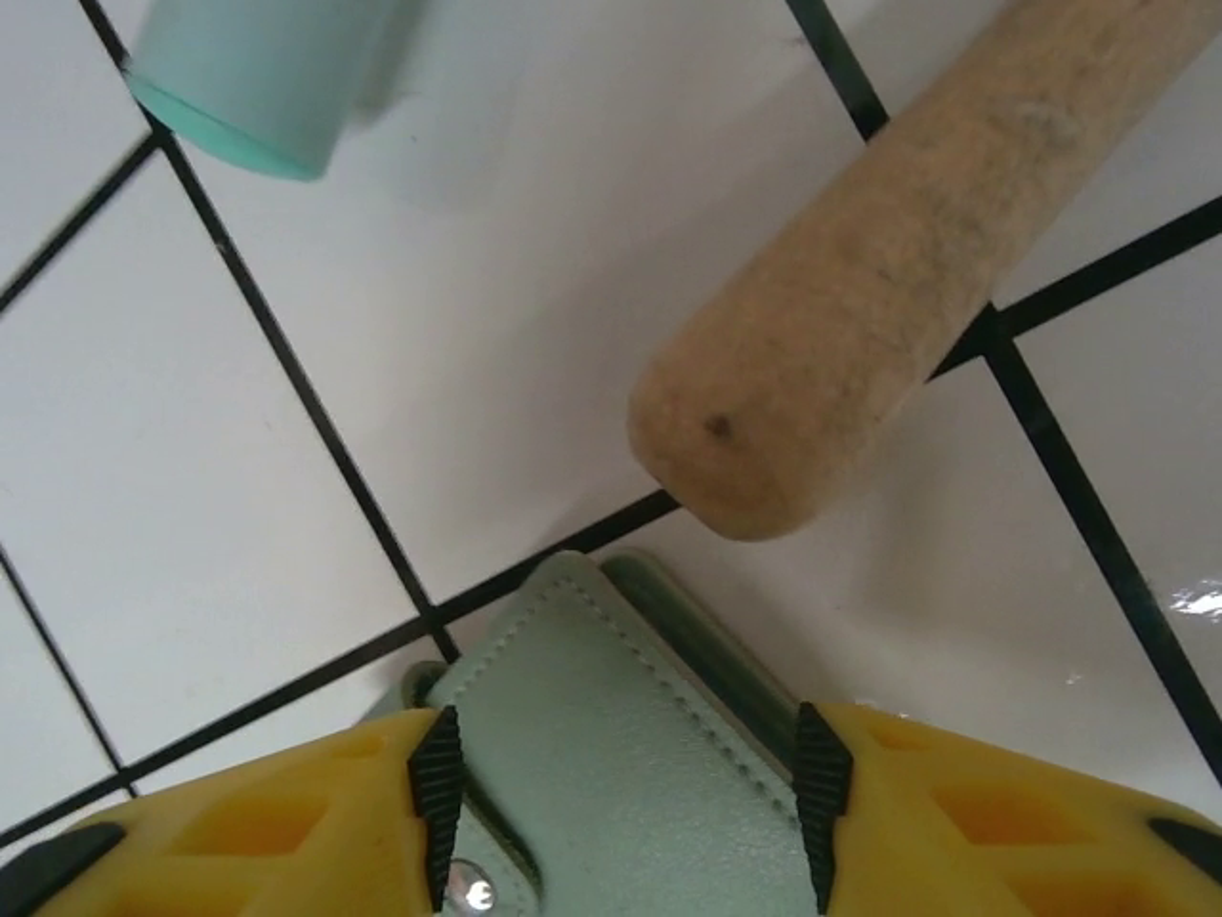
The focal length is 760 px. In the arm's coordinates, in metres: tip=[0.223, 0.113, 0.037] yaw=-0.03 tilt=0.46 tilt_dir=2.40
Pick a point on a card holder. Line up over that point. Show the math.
Card holder: pixel (608, 717)
Where the gripper would land: (679, 669)
Offset right in the picture ≈ -0.012 m
Offset up in the picture ≈ -0.010 m
Picture right, in the arm's axes = (cos(yaw), sin(yaw)) = (cos(-0.03), sin(-0.03)) = (1.000, -0.030)
Picture up, in the arm's axes = (-sin(yaw), cos(yaw)) = (0.030, 1.000)
Move = offset right × picture right + offset up × picture up = -0.012 × (1.000, -0.030) + (-0.010) × (0.030, 1.000) = (-0.012, -0.010) m
New position = tip + move = (0.223, 0.113) + (-0.012, -0.010) = (0.211, 0.103) m
Distance to move = √((-0.012)² + (-0.010)²) = 0.016 m
Already lined up (within 0.02 m)? 0.016 < 0.02, so yes
